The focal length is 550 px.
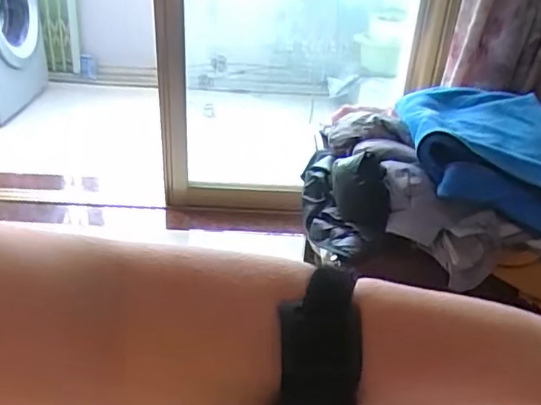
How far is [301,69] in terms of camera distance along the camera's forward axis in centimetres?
188.6

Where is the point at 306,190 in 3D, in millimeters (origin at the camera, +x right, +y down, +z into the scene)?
(78, -26, 1214)

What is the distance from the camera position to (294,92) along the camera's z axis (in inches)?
86.93

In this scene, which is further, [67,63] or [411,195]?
[67,63]

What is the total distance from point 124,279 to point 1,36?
1.994m

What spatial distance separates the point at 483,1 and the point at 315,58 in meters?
0.961

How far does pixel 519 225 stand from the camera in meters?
1.024

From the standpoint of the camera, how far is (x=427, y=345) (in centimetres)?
25.4

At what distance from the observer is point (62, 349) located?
23.4 cm

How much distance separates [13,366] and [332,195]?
91.4cm

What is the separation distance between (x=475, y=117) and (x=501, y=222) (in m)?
0.215

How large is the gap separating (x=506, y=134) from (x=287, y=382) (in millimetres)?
947

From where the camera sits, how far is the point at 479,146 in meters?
1.012

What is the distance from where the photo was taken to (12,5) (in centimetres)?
191.6

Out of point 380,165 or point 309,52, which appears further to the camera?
point 309,52

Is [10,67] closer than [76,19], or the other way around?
[10,67]

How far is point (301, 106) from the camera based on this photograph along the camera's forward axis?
228.2 centimetres

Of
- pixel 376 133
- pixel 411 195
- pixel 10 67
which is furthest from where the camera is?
pixel 10 67

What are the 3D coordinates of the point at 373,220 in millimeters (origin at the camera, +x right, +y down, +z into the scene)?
(192, 34, 1042)

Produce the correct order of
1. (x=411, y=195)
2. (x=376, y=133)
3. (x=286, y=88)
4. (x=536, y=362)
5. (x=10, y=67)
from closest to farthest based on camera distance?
(x=536, y=362), (x=411, y=195), (x=376, y=133), (x=10, y=67), (x=286, y=88)

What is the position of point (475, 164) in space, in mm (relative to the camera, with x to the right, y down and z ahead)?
(354, -65, 962)

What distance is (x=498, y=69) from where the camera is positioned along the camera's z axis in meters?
1.313

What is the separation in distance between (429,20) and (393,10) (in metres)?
0.545
